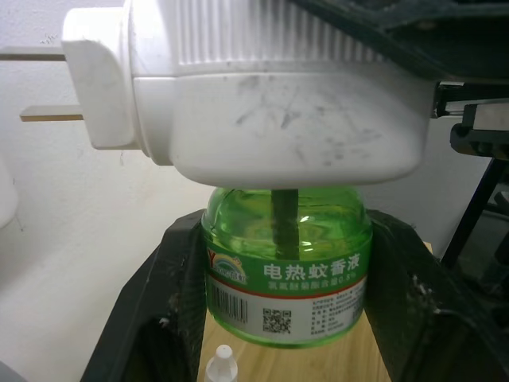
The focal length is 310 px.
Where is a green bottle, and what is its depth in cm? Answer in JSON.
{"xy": [280, 290], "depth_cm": 6.6}
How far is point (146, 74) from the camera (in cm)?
5.5
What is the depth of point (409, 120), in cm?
5.9
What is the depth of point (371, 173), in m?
0.057
